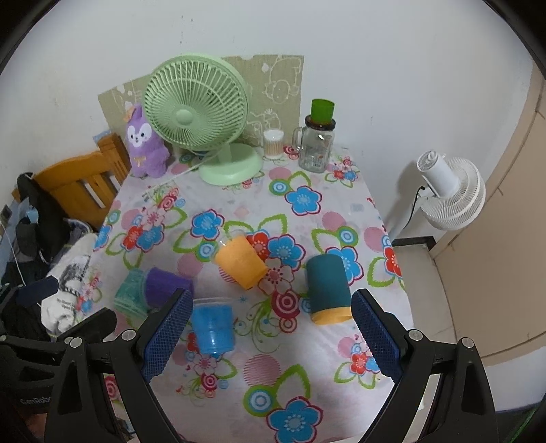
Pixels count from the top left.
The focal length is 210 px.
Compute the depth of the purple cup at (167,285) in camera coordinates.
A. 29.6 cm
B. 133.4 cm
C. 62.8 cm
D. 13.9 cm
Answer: A
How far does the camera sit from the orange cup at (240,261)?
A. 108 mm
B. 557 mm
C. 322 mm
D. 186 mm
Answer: C
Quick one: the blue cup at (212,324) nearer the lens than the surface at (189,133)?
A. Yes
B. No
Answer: A
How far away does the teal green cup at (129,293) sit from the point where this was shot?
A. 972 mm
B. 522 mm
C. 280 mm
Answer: C
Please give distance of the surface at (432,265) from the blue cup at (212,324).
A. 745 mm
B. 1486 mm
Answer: B
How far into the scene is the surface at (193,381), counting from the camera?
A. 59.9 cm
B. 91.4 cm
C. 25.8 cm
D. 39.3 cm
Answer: C
